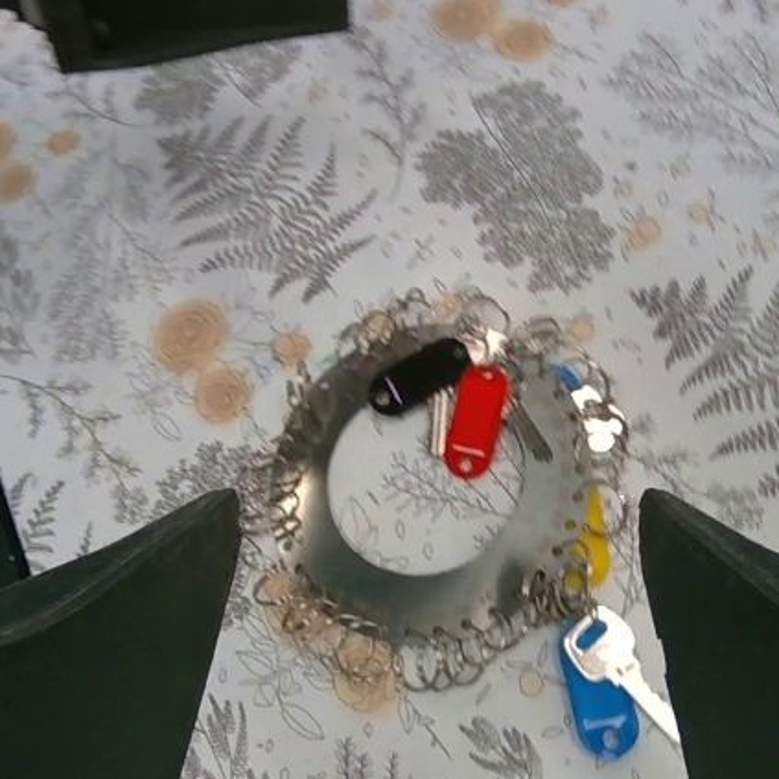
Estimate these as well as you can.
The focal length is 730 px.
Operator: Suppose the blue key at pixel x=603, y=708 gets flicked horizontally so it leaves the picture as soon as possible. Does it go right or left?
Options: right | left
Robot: right
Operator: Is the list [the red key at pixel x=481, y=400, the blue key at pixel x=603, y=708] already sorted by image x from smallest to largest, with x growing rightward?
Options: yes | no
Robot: yes
